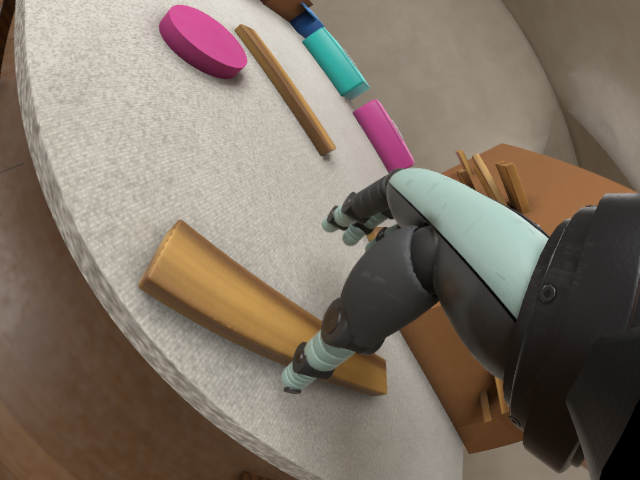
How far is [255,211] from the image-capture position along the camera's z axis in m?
0.208

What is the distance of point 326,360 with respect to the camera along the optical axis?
0.107 metres

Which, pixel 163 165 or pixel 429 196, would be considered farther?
pixel 163 165

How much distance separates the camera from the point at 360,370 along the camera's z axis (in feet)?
0.673

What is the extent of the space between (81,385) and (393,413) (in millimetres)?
764

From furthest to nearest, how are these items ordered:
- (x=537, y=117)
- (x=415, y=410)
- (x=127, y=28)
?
(x=537, y=117) → (x=415, y=410) → (x=127, y=28)

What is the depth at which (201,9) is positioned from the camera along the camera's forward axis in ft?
0.867

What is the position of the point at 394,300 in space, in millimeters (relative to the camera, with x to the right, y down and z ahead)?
(23, 19, 77)

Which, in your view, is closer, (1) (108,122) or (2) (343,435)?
(1) (108,122)

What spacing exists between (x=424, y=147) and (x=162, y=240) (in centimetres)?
280.3

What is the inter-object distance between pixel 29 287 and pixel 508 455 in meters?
2.621

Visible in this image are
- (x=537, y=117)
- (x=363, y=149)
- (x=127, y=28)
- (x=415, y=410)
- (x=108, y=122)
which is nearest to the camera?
(x=108, y=122)

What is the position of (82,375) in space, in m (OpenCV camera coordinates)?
(-0.640, 0.365, 0.427)

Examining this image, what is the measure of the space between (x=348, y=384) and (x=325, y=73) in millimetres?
958

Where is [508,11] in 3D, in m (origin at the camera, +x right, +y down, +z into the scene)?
(1.987, -2.409, 1.463)

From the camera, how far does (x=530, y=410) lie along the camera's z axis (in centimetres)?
2.8

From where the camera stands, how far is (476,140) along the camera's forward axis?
2.256 metres

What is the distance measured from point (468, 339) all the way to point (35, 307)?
0.873 metres

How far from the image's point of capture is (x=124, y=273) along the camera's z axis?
0.334 feet

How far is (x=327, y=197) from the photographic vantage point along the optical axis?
1.127 ft

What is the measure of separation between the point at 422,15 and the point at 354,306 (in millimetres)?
3089

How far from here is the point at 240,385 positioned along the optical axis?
0.130m

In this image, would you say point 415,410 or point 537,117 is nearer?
point 415,410
